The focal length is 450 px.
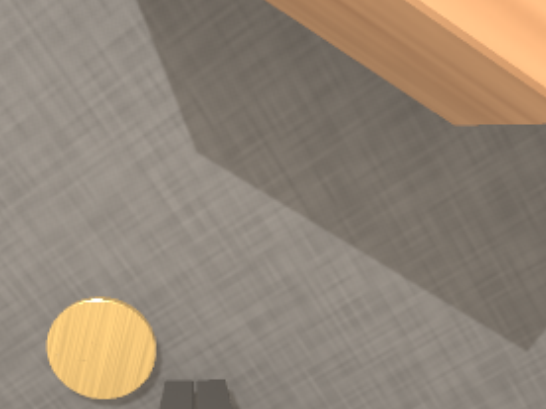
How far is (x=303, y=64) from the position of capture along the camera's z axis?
0.08 m

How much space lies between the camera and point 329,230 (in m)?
0.09

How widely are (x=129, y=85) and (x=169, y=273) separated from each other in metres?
0.04

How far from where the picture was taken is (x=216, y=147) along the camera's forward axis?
0.276 ft

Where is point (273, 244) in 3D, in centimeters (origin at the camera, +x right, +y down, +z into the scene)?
(0.0, 0.8, 8.9)

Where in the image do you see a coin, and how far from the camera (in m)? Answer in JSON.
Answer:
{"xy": [101, 348], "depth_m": 0.085}

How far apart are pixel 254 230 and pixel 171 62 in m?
0.04

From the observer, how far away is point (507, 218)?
0.09 metres

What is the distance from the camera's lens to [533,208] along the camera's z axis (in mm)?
95

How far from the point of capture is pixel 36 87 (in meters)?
0.08

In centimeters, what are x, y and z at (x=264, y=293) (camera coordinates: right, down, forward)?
(-0.2, 1.8, 9.0)

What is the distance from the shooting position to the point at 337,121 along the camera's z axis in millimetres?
87

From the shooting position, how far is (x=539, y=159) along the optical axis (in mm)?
93
